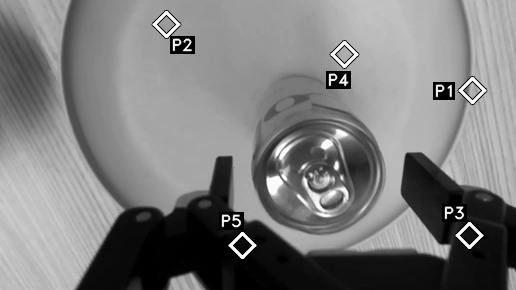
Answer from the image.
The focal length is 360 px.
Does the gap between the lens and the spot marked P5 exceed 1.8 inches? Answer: yep
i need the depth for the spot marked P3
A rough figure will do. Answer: about 4 inches
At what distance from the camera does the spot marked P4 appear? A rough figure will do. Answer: about 9 inches
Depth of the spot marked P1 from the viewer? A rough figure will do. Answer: about 9 inches
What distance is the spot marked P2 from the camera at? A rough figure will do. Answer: about 9 inches
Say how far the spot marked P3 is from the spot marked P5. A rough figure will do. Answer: about 2 inches
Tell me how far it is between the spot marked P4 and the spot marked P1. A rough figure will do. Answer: about 3 inches
